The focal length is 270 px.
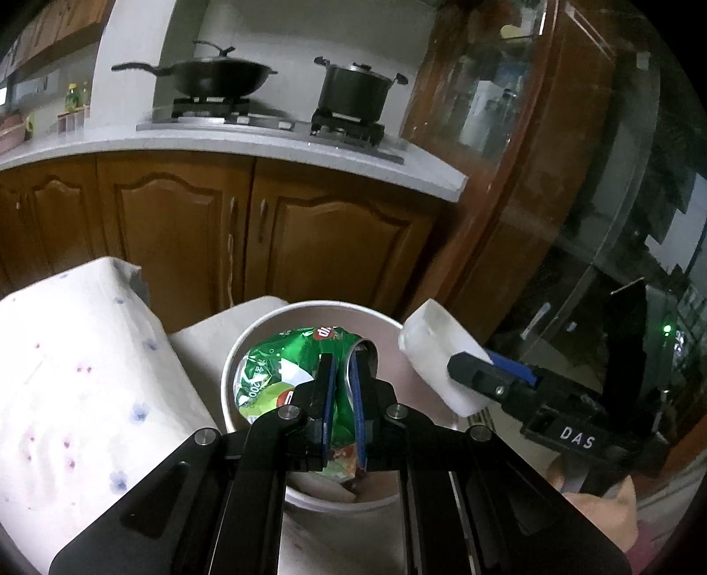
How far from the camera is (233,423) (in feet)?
0.528

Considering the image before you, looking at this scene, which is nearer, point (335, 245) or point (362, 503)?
point (362, 503)

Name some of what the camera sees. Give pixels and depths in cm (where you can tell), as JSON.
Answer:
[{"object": "crushed can", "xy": [283, 376], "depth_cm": 12.4}, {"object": "black wok", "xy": [212, 75], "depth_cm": 51.7}, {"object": "pale grey counter", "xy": [221, 144], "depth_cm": 46.7}, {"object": "cloth", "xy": [80, 376]}, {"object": "white bucket", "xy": [248, 341]}, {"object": "dark pot", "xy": [354, 89], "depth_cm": 61.5}]

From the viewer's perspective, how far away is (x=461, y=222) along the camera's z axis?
0.624m

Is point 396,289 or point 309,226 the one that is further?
point 396,289

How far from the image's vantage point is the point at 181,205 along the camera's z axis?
1.796 ft

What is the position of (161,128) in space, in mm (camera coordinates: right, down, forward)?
(-447, -404, 482)

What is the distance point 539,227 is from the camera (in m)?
0.518

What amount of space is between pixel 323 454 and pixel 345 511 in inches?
4.52

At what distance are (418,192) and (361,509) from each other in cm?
61.3

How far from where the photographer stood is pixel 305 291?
750 millimetres

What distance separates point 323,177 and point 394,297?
0.403 metres

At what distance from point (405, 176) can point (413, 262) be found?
0.823 ft

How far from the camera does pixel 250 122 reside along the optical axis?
569 millimetres

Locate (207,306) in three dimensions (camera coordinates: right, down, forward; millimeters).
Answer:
(-396, 46, 746)

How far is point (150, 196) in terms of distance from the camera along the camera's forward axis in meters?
0.517

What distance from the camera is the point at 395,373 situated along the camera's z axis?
0.294 m

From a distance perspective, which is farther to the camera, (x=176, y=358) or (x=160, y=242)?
(x=160, y=242)
